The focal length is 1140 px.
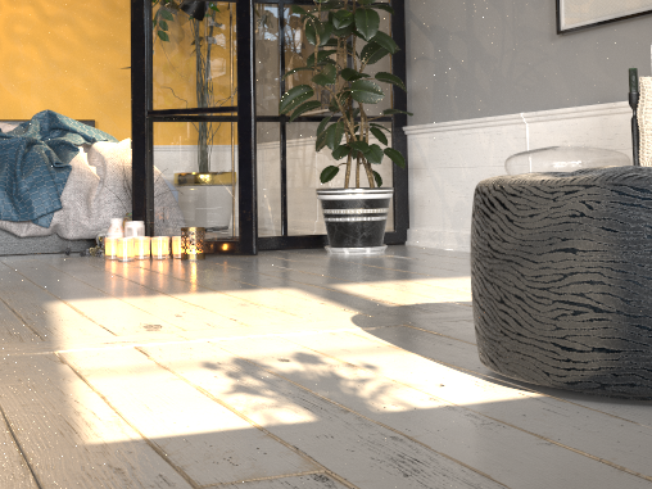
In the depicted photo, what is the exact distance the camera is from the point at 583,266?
1694mm

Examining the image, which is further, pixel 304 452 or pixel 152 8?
pixel 152 8

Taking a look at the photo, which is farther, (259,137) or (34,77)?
(34,77)

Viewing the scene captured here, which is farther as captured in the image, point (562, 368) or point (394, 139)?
point (394, 139)

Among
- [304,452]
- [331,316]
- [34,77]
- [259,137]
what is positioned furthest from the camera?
[34,77]

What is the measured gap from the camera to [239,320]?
2.84 metres

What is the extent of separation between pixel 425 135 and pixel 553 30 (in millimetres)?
1243

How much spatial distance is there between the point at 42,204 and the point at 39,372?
3457 mm

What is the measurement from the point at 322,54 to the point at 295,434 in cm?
374

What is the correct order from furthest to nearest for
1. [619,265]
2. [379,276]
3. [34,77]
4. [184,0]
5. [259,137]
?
[34,77] → [259,137] → [184,0] → [379,276] → [619,265]

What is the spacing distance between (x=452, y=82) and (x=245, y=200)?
1.12m

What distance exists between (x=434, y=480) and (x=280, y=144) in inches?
169

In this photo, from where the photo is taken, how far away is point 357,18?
493 centimetres

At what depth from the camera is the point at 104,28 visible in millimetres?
7820

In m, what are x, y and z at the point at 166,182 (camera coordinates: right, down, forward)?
(-0.73, -0.28, 5.23)

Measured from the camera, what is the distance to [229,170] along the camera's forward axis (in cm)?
508

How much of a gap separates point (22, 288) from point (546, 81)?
2.16 m

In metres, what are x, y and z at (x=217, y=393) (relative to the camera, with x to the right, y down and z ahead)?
(-0.17, 0.24, 1.89)

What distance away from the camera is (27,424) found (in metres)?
1.69

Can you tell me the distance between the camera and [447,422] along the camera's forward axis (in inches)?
63.6

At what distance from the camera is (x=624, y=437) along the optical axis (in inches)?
59.3

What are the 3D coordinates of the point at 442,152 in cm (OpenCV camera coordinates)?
(55, -44, 540)

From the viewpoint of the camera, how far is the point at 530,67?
4.61 meters
